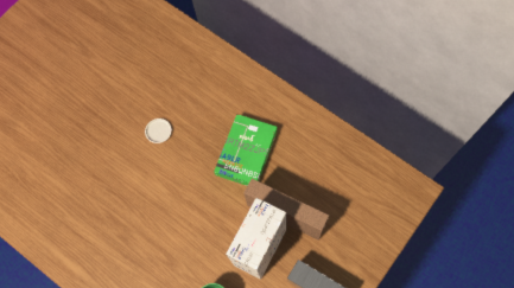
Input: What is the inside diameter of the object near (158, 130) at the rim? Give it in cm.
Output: ~5 centimeters
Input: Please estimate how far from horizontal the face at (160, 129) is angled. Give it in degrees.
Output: ~1 degree
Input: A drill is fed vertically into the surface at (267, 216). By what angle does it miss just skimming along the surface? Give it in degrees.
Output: ~90 degrees
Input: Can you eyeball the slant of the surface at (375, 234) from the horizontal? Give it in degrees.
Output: ~0 degrees
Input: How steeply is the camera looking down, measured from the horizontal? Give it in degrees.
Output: ~70 degrees
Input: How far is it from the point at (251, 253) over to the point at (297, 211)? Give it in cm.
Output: ~12 centimeters
